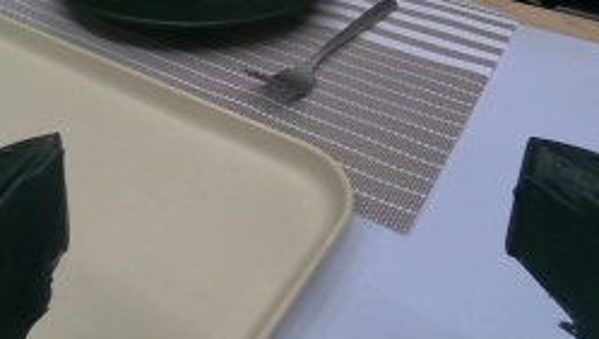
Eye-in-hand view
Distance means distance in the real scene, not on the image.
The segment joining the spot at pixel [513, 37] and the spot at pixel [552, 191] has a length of thirty-two centimetres.
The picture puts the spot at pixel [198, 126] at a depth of twenty-five centimetres.
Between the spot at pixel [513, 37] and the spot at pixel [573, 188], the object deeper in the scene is the spot at pixel [513, 37].
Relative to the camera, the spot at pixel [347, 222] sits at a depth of twenty-two centimetres.
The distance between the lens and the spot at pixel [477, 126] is twenty-nine centimetres.
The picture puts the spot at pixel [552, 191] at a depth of nine centimetres.
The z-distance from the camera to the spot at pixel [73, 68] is twenty-seven centimetres.
